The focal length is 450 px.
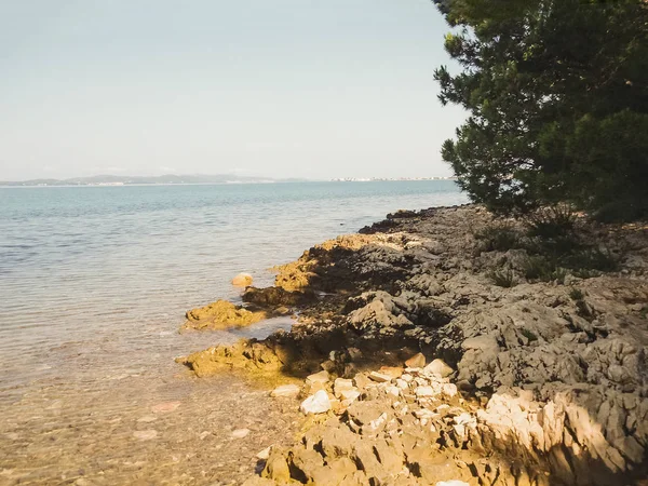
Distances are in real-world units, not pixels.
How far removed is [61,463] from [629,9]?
1143 centimetres

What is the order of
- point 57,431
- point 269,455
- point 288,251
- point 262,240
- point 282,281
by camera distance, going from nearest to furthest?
point 269,455
point 57,431
point 282,281
point 288,251
point 262,240

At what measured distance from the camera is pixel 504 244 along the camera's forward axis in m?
12.4

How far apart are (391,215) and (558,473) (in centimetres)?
3148

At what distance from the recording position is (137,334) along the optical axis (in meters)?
9.63

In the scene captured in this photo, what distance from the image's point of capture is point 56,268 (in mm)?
17875

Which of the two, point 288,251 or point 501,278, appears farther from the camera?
point 288,251

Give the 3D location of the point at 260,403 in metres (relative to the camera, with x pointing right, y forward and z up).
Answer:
(-0.89, 6.33, -2.25)

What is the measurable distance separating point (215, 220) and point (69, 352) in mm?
33441

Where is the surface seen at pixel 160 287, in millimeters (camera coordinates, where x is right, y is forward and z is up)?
(-5115, 14102, -1401)

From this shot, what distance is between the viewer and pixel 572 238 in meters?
11.9

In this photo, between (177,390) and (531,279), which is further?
(531,279)

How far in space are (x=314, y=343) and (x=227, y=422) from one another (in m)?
2.37

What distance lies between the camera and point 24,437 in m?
5.57

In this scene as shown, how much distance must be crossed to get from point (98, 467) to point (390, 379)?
3589 millimetres

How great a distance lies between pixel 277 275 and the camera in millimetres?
14992

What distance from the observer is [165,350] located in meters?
8.65

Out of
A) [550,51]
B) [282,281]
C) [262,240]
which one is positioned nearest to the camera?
[550,51]

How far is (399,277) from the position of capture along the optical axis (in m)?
12.4

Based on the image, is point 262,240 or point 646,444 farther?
point 262,240

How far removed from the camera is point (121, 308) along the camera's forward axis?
11758 mm

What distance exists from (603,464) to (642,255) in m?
7.17

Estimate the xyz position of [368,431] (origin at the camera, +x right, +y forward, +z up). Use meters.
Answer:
(0.47, 4.68, -1.96)
